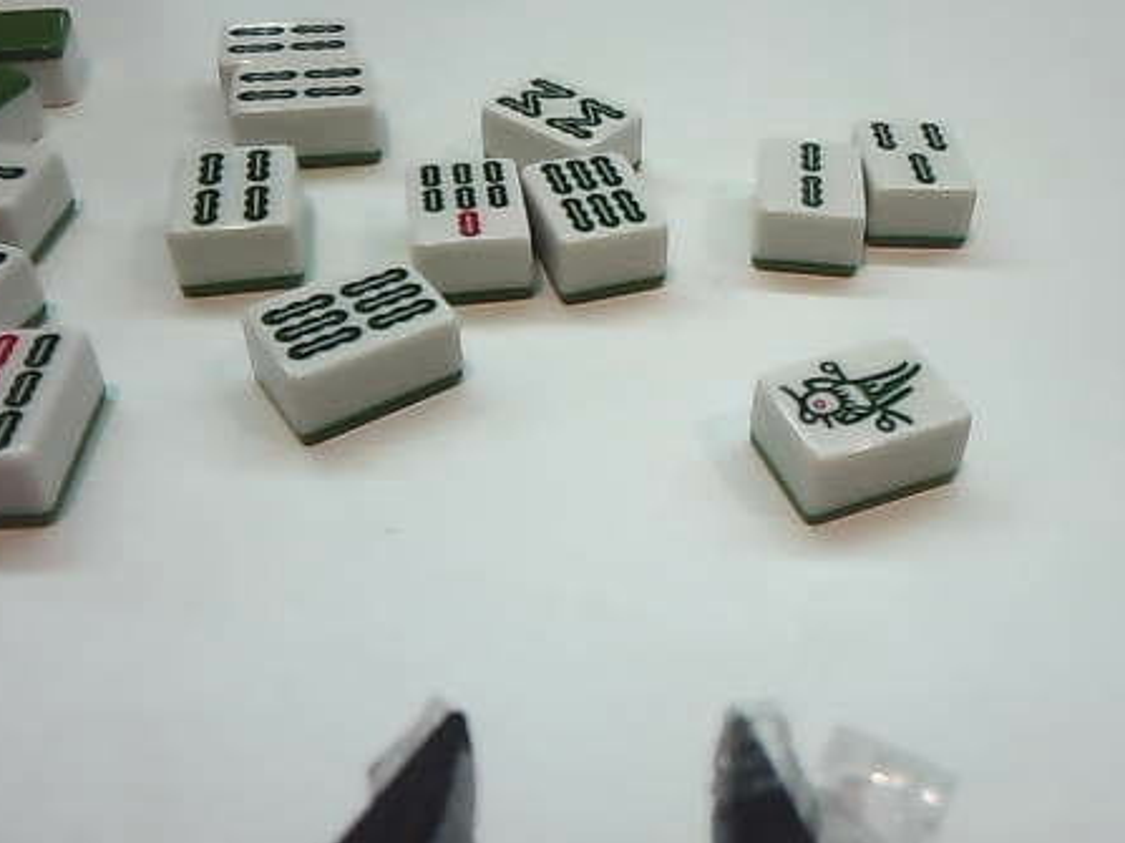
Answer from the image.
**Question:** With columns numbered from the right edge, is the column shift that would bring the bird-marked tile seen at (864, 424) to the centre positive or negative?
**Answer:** positive

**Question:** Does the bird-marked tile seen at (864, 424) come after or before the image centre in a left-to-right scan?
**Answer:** after

